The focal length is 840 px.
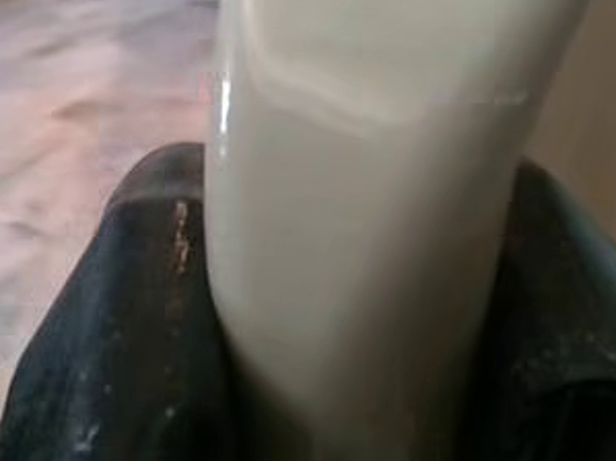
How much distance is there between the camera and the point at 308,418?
6.6 cm

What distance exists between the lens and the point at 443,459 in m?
0.07

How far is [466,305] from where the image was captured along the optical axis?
2.49 inches

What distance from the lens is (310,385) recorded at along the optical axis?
65mm

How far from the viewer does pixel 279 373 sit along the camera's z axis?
6.5cm

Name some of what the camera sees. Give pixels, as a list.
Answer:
- dustpan handle (384,60)
